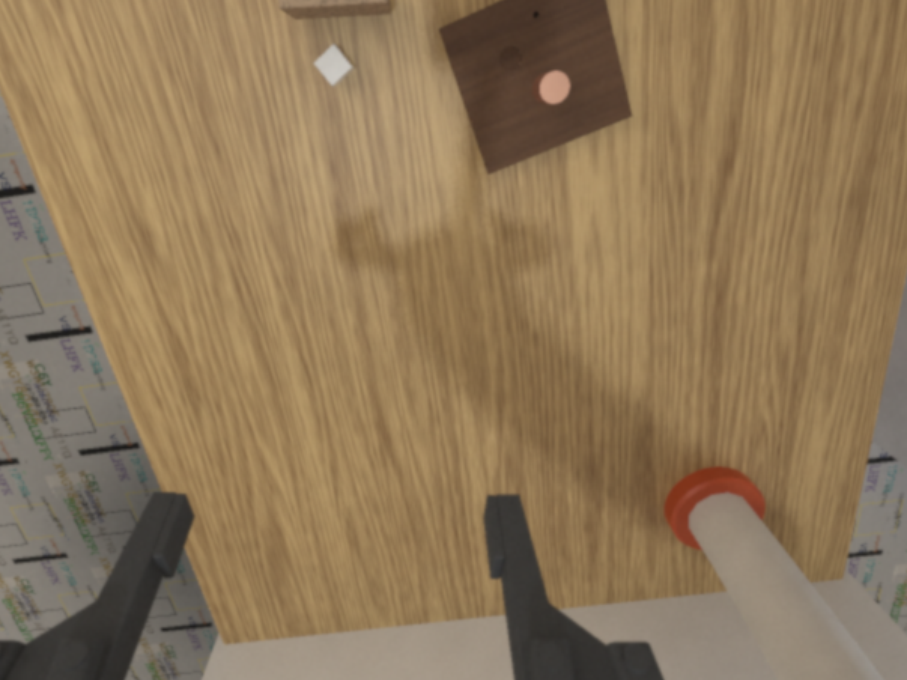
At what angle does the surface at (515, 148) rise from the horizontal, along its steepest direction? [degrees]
~0°

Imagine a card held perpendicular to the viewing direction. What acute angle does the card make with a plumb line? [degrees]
~66°

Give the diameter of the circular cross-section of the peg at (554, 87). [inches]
~0.8 in

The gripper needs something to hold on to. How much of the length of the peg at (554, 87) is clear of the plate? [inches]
~1.0 in

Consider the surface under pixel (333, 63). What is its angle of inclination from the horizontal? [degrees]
~0°

